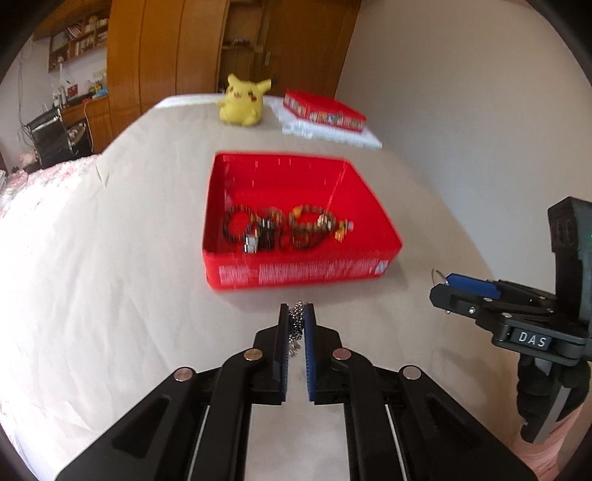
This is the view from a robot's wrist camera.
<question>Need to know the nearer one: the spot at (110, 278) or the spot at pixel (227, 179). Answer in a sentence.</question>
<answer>Looking at the spot at (110, 278) and the spot at pixel (227, 179), what sits nearer the lens is the spot at (110, 278).</answer>
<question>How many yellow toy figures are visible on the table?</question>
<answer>One.</answer>
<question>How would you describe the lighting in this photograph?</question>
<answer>The scene is brightly and fairly evenly lit.</answer>
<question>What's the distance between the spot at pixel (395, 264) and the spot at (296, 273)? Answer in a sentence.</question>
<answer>From the spot at pixel (395, 264) to the spot at (296, 273) it is 17.9 cm.</answer>
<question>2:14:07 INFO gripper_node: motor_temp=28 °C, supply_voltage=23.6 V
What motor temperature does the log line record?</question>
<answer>28 °C</answer>
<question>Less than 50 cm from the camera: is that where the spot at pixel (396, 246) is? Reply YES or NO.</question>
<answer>YES</answer>
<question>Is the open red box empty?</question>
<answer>No, it is not.</answer>
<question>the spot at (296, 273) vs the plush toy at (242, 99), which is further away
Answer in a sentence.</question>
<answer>Of the pair the spot at (296, 273) and the plush toy at (242, 99), the one farther out is the plush toy.</answer>
